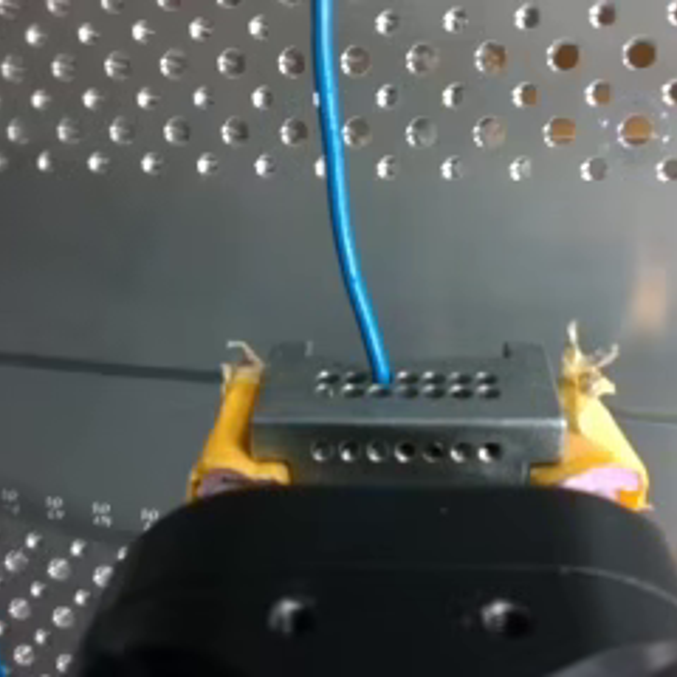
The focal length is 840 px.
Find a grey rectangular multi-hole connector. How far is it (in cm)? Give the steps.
Location: (461, 424)
Edge pixels: (255, 414), (559, 414)
Size in pixels = 559 − 255 = 304 px
Physical size ≈ 4.1 cm
Depth = focal length × physical size ÷ size in pixels = 840 × 4.1 ÷ 304 = 11.3 cm
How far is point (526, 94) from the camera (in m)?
0.238
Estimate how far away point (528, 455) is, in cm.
11.3
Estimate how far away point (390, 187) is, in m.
0.253
